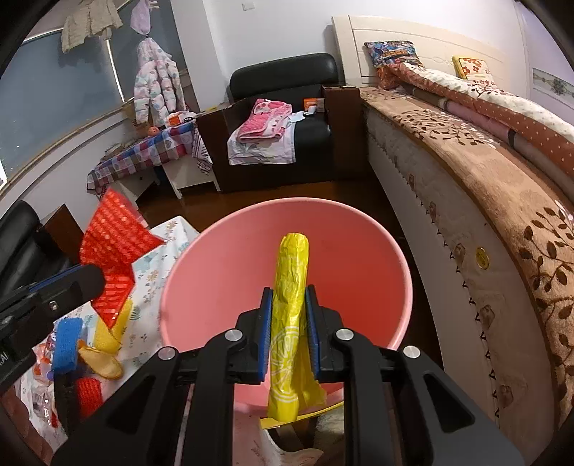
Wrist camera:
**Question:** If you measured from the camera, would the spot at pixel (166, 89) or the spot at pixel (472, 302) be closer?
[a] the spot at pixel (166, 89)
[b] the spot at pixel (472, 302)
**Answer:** b

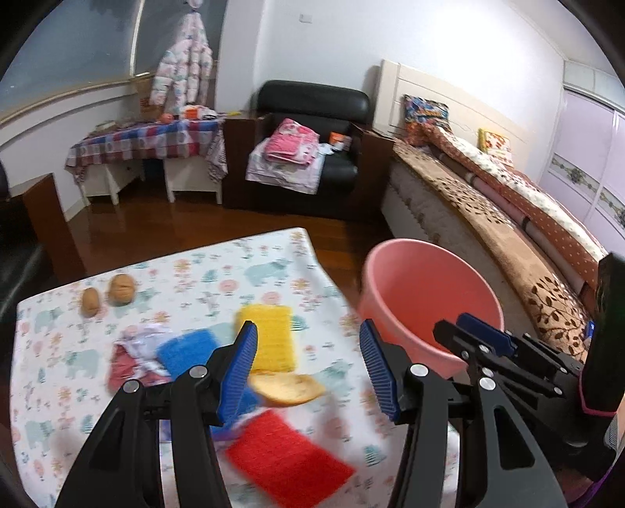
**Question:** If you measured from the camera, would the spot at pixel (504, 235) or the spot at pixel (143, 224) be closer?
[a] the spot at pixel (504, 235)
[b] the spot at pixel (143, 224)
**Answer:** a

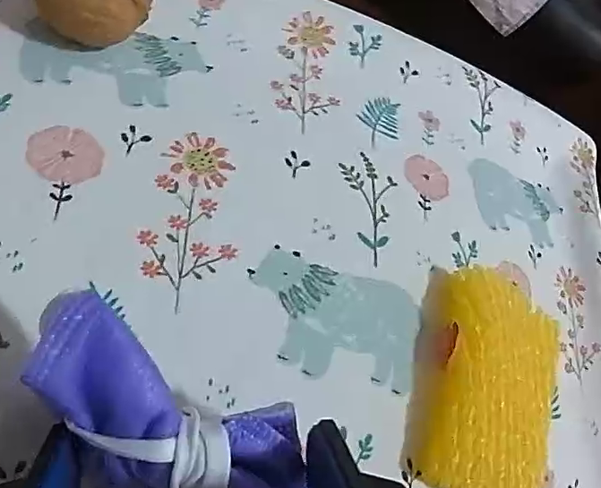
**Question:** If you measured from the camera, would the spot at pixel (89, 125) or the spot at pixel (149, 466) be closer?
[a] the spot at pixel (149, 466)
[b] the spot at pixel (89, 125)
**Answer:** a

